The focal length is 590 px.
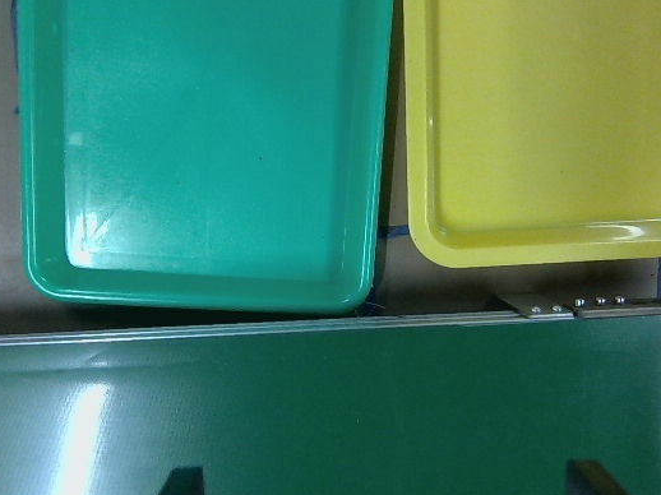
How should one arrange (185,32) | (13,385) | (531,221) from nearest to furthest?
(13,385), (185,32), (531,221)

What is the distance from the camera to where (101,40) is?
426 mm

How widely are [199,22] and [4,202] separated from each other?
7.72 inches

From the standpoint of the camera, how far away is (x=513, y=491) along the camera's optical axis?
0.42 m

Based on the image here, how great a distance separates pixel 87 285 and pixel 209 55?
0.619ft

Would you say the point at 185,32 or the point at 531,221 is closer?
the point at 185,32

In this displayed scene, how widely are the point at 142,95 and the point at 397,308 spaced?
24.8 centimetres

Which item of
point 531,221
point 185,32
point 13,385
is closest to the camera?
point 13,385

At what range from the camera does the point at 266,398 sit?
0.40 metres

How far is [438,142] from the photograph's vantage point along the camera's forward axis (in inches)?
17.47

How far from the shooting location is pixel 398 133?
0.44 m

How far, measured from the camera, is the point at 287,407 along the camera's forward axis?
40.2 centimetres

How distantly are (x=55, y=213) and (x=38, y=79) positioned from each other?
9.4 centimetres

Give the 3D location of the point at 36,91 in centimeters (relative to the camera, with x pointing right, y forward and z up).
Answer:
(-20.2, 41.2, 10.7)

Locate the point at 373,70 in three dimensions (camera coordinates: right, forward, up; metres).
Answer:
(0.030, 0.417, 0.123)

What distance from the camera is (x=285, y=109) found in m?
0.44

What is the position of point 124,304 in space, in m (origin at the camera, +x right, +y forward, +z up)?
(-0.150, 0.433, -0.041)

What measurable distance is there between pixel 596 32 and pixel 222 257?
323 millimetres

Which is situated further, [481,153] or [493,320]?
[481,153]

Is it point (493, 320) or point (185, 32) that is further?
point (185, 32)

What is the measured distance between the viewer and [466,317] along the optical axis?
0.41 m

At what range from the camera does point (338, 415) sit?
1.325ft

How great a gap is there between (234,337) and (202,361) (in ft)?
0.09
